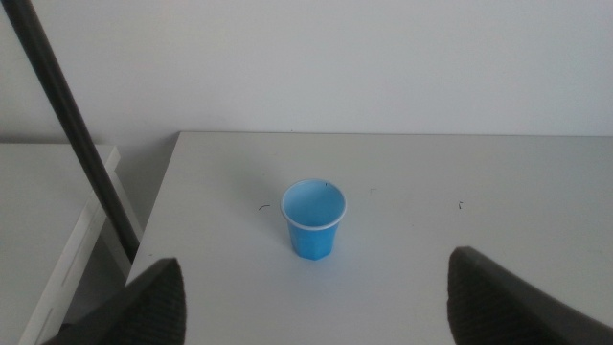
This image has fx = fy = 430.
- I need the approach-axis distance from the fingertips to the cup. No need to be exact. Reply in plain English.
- Approximately 359 mm.
